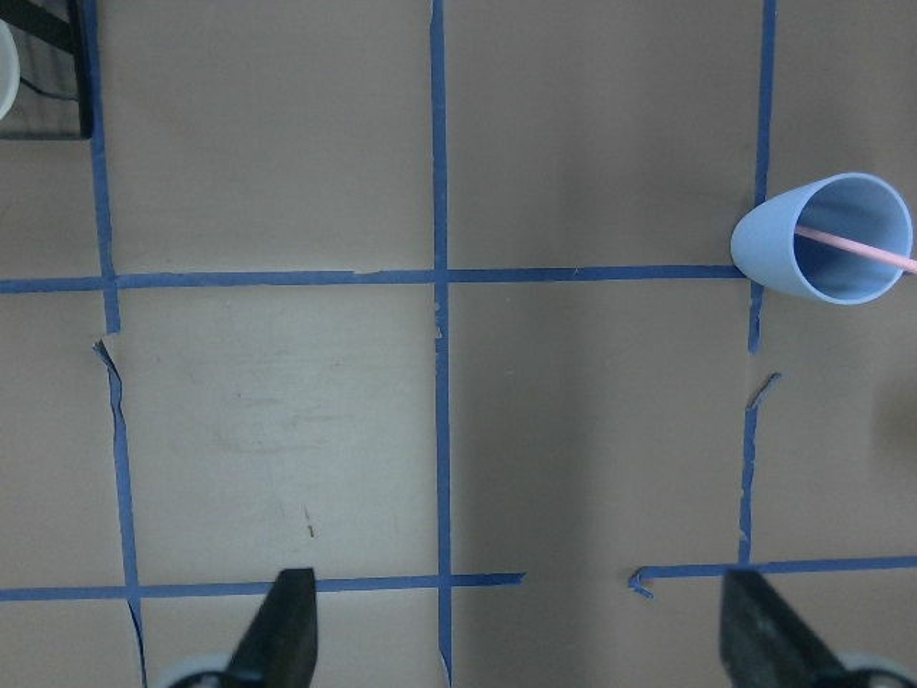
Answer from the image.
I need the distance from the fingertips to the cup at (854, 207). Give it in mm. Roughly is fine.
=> Right now, the cup at (854, 207) is 397 mm from the gripper tips.
